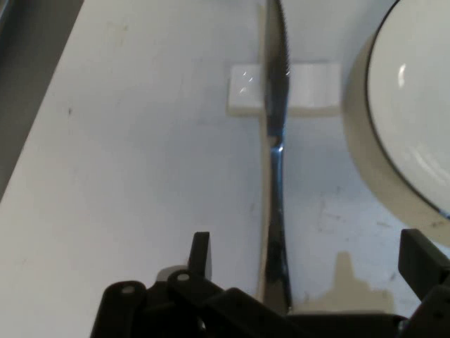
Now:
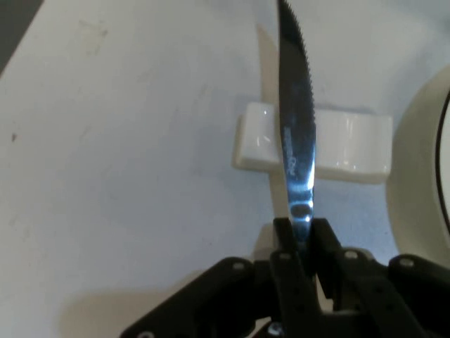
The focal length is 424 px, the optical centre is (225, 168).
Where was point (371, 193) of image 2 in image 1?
[331, 123]
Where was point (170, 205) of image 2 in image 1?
[183, 148]
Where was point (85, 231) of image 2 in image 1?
[125, 172]
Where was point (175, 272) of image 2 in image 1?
[190, 195]
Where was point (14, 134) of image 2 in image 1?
[70, 108]
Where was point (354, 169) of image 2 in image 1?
[313, 105]
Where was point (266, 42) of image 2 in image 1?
[246, 18]
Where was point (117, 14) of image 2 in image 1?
[133, 12]
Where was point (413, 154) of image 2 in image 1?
[362, 90]
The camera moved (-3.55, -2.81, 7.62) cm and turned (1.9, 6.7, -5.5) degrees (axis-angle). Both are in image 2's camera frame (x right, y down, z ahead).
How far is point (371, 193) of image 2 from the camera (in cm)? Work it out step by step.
In image 1: (331, 123)
Lens distortion: small
Corrected for the turn = (331, 123) rotated by (-1.9, -6.7, 5.5) degrees = (282, 146)
Disparity in x = 282 − 371 = -89 px
Pixels from centre = 282 − 225 = 57 px
Depth = (focal length × move right − pixels from centre × move ahead) / disparity = (424 × (-3.55) − 57 × 7.62) / (-89) = (-1505.2 − 434.34) / (-89) = -1939.54 / (-89) = 21.8 cm
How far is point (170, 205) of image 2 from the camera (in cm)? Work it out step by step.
In image 1: (183, 148)
Lens distortion: small
Corrected for the turn = (183, 148) rotated by (-1.9, -6.7, 5.5) degrees = (134, 155)
Disparity in y = 155 − 205 = -50 px
Pixels from centre = 155 − 168 = -13 px
Depth = (focal length × move down − pixels from centre × move ahead) / disparity = (424 × (-2.81) − (-13) × 7.62) / (-50) = (-1191.44 − (-99.06)) / (-50) = -1092.38 / (-50) = 21.8 cm
